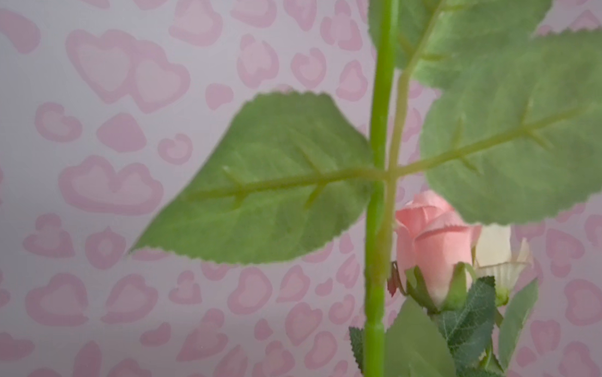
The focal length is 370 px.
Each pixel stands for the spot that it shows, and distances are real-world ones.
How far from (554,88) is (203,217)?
0.070 m

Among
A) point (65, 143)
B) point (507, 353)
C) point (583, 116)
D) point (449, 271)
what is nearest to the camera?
point (583, 116)

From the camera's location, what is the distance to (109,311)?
0.509 m

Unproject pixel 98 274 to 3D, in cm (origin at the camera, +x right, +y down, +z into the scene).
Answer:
(-24.0, 10.1, 49.8)

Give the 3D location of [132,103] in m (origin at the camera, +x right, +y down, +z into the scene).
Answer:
(-0.192, -0.091, 0.488)

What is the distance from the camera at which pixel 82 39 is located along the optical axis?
0.460m

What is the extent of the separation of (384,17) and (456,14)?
0.016 meters

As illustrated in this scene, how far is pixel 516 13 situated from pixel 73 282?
53.6 centimetres

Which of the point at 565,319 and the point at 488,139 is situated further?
the point at 565,319

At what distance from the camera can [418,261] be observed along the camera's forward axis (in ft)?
0.562

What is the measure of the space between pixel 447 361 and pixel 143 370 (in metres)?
0.498

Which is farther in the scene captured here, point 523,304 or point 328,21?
point 328,21

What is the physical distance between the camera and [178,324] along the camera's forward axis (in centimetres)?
55.0

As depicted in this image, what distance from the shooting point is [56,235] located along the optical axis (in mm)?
474

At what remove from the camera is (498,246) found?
0.659 ft

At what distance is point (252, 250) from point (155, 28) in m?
0.478

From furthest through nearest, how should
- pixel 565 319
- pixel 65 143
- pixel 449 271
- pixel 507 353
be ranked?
1. pixel 565 319
2. pixel 65 143
3. pixel 507 353
4. pixel 449 271

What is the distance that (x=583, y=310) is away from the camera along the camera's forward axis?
0.519m

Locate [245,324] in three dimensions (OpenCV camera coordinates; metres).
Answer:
(-0.083, 0.204, 0.599)

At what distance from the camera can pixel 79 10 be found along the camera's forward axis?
455 millimetres

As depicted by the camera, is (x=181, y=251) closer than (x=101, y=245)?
Yes

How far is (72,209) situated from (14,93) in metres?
0.121

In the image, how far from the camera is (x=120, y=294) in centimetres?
51.2
